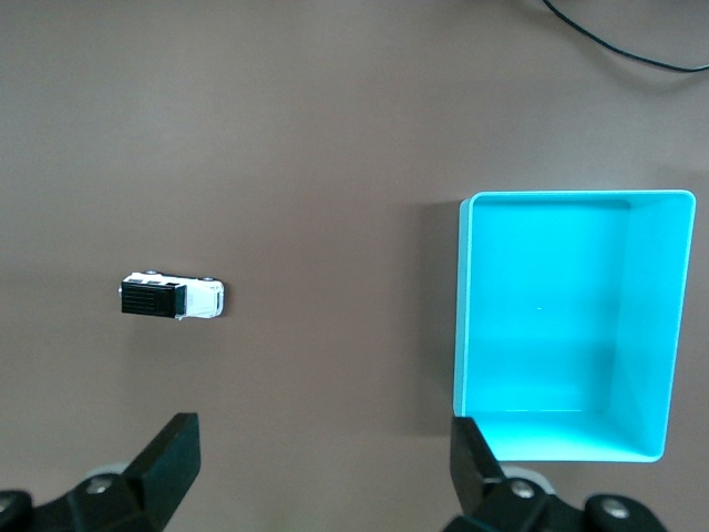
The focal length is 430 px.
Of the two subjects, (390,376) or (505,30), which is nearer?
(505,30)

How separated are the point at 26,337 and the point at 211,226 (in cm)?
32.4

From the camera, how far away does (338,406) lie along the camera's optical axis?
24.35 inches

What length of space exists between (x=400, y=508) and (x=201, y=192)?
0.545 metres

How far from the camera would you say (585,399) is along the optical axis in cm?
60.7

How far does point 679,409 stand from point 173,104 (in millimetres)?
809

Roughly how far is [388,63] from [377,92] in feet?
0.121

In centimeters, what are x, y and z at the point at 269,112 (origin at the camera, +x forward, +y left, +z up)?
(54.8, 11.2, 19.9)

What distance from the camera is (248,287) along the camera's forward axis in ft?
1.940

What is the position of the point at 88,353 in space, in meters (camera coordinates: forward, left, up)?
(0.616, 0.390, -0.123)

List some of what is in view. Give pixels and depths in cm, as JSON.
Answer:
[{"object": "bin", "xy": [571, 323], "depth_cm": 58.8}]

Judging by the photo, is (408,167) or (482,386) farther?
(482,386)

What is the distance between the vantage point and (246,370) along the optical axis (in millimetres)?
613

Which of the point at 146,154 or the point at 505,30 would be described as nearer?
the point at 505,30

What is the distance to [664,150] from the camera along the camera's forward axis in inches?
21.28

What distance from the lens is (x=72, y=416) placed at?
2.080 ft

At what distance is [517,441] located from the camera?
54.9 centimetres

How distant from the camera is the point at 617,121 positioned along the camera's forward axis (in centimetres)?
53.6
